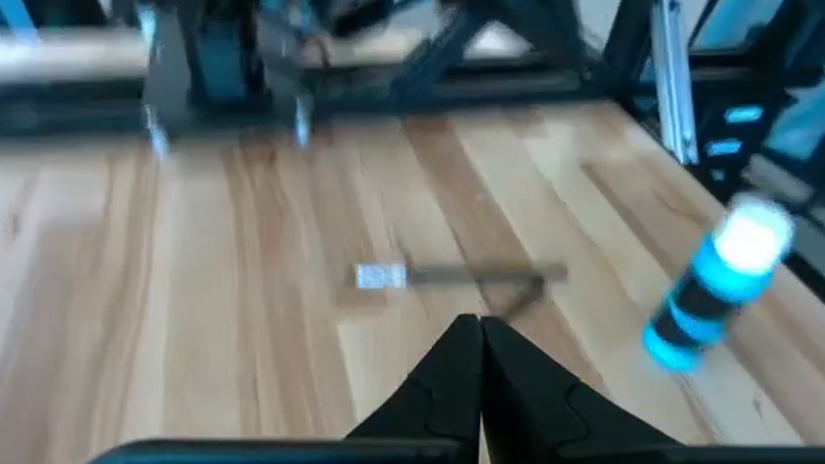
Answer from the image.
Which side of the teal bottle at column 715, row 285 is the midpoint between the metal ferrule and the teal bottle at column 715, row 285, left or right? left
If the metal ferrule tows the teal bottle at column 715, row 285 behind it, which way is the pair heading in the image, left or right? left
